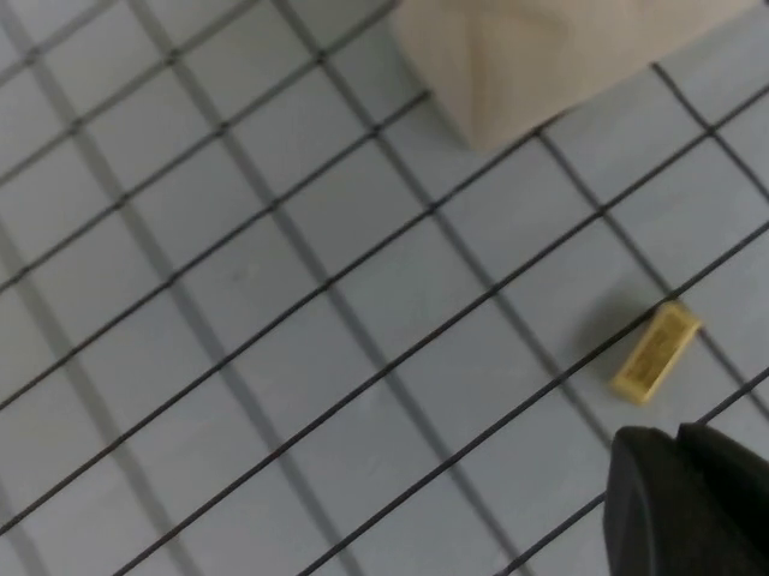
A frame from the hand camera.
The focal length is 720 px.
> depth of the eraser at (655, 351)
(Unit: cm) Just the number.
25.8
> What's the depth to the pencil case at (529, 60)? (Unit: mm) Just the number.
253
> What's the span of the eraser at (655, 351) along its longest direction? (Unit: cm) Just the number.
3.9
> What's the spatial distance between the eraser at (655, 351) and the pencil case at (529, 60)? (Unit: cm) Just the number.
11.1
